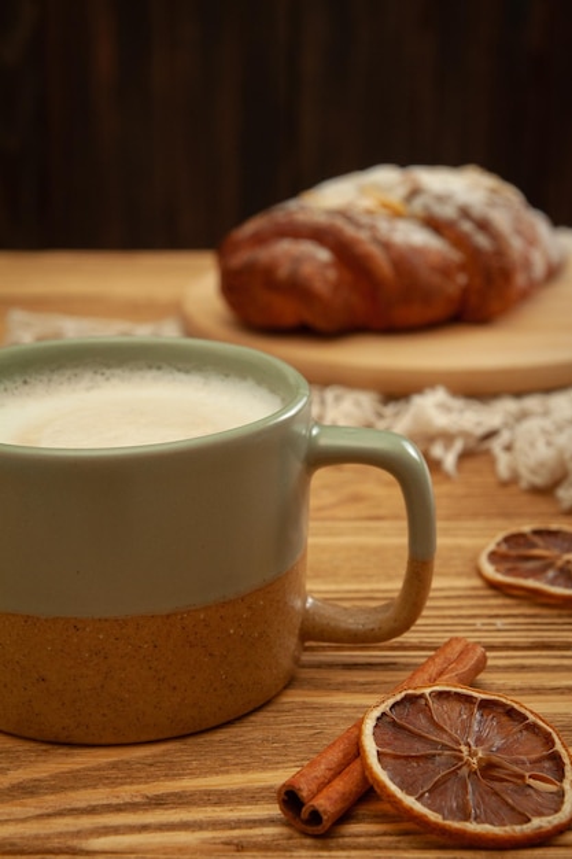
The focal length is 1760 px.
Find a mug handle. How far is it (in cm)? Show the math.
Location: (419, 534)
Opposite edges: (375, 641), (380, 430)
Span in the image = √((380 - 375)² + (641 - 430)²) = 211 px
Physical span ≈ 5.4 cm
Depth = focal length × physical span / span in the image = 1760 × 5.4 / 211 = 45.0 cm
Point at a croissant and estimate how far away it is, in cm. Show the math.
Location: (390, 253)
Opposite edges: (220, 272), (554, 233)
Span in the image = √((554 - 220)² + (272 - 233)²) = 336 px
Physical span ≈ 14.9 cm
Depth = focal length × physical span / span in the image = 1760 × 14.9 / 336 = 78.0 cm
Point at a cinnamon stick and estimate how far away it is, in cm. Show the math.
Location: (344, 759)
Opposite edges: (290, 819), (476, 644)
Span in the image = √((476 - 290)² + (819 - 644)²) = 255 px
Physical span ≈ 5.9 cm
Depth = focal length × physical span / span in the image = 1760 × 5.9 / 255 = 40.7 cm
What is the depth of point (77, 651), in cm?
41.9
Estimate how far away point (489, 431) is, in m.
0.65
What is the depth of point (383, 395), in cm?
70.3
